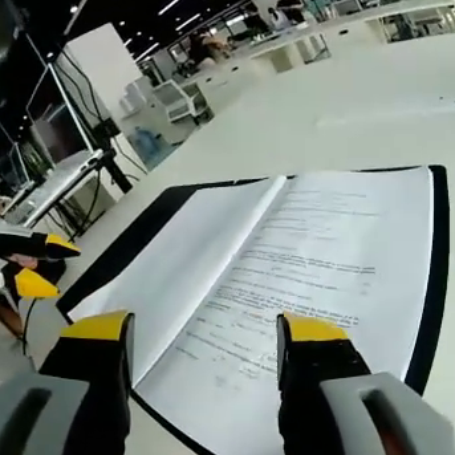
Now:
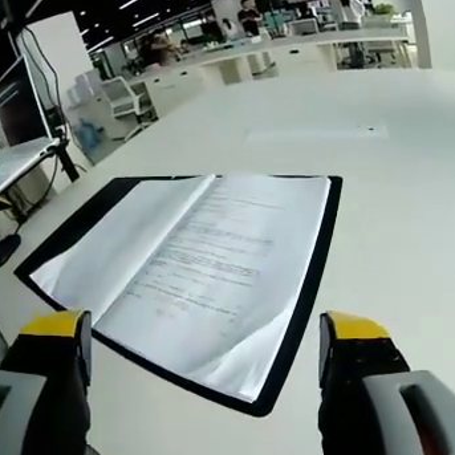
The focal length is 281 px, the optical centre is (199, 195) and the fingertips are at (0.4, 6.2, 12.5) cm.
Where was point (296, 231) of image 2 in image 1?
[403, 243]
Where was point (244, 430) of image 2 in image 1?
out of view
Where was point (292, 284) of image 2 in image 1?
[409, 321]
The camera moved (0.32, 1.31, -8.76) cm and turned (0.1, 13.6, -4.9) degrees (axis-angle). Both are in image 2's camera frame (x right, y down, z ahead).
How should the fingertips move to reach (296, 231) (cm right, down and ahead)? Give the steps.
In image 1: (403, 243)
Lens distortion: too large to triangulate
Depth ≈ 29.5 cm
Right of the camera ≈ 10.7 cm
Down from the camera ≈ 3.9 cm
Offset = (right, down, depth) − fingertips = (10.7, 3.9, 29.5) − (0.4, 6.2, 12.5) = (10.3, -2.3, 17.0) cm
Between the fingers? no
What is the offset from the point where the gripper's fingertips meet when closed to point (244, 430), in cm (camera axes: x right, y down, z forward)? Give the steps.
In image 1: out of view, so can't triangulate
Depth ≈ 14.6 cm
Right of the camera ≈ 3.2 cm
Down from the camera ≈ 16.7 cm
Offset = (right, down, depth) − fingertips = (3.2, 16.7, 14.6) − (0.4, 6.2, 12.5) = (2.8, 10.5, 2.1) cm
Between the fingers? no
